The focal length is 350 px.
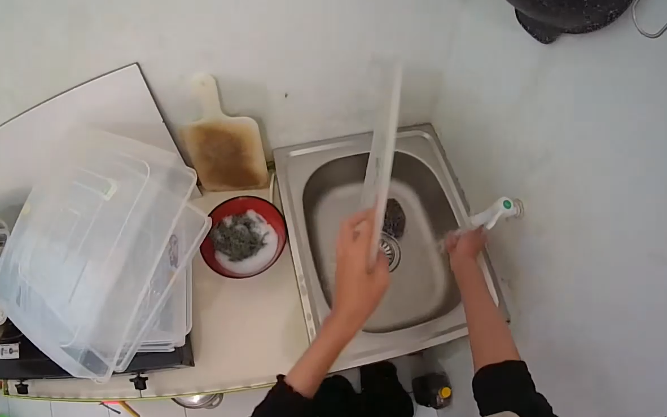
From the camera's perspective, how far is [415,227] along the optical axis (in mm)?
839

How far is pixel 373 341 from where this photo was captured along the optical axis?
70.9 cm

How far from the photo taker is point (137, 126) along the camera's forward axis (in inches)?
22.80

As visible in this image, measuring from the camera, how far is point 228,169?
0.74 meters

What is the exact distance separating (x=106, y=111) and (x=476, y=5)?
71.8 centimetres

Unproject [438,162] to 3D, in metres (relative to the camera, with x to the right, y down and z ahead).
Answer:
(0.247, -0.108, 0.790)

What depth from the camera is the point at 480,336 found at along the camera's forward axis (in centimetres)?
41.1

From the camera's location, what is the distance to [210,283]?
0.69 metres

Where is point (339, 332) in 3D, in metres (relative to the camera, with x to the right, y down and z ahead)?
(0.007, 0.139, 0.373)

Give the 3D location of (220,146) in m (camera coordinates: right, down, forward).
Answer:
(-0.233, -0.131, 0.688)

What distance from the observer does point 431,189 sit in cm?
79.1

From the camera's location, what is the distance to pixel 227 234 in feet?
2.35

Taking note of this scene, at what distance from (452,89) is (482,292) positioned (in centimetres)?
42.4

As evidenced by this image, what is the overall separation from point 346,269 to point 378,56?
0.47 m

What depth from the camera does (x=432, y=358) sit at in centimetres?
114.7
